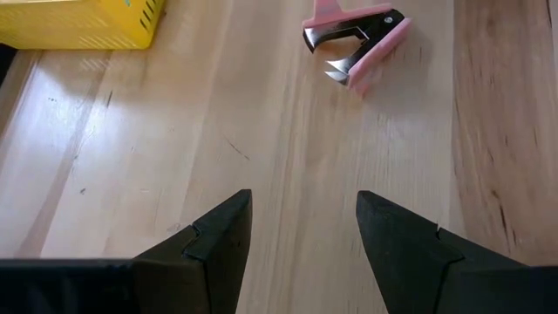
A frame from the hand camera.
What's the camera's distance to the spot at [36, 98]? Roughly is fine. Answer: Its depth is about 8 inches.
What's the camera's distance to the spot at [222, 84]? Roughly is fine. Answer: Its depth is about 7 inches.
What's the camera's distance to the spot at [316, 43]? Roughly is fine. Answer: Its depth is about 6 inches.
What's the camera's distance to the spot at [466, 56]? Roughly is fine. Answer: Its depth is about 6 inches.
What's the camera's distance to the spot at [541, 153]? Roughly is fine. Answer: Its depth is about 5 inches.
What's the camera's distance to the spot at [337, 150]? Roughly is fine. Answer: Its depth is about 6 inches.
